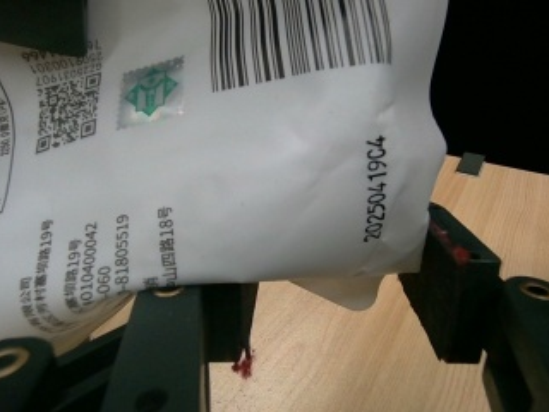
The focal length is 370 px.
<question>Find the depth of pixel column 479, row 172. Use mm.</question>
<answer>Approximately 341 mm</answer>
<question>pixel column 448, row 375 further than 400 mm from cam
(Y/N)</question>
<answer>N</answer>
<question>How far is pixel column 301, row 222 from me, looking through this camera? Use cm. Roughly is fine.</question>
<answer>Approximately 6 cm</answer>
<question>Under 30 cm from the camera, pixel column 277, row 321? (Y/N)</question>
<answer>Y</answer>
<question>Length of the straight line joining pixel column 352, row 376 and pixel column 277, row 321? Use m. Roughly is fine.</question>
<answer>Approximately 0.05 m</answer>
